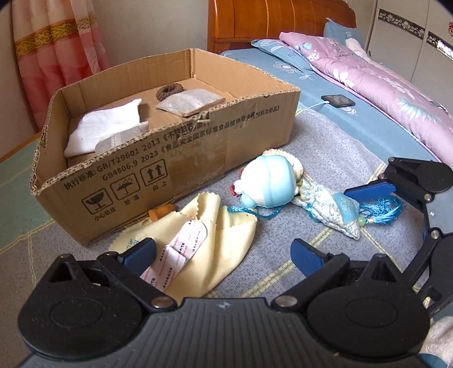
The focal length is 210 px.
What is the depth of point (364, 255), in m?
0.165
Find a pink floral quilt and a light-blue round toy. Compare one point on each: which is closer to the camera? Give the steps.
Pink floral quilt: pixel (382, 84), depth: about 62.4 cm
Light-blue round toy: pixel (266, 181), depth: about 16.8 cm
Compare the depths: 16.8 < 62.4
Closer: light-blue round toy
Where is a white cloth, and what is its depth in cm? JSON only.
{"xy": [104, 127], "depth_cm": 23.5}
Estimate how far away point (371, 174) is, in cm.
23.1
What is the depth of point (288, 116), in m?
0.211
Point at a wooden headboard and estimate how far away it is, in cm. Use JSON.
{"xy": [271, 22], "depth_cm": 99.9}
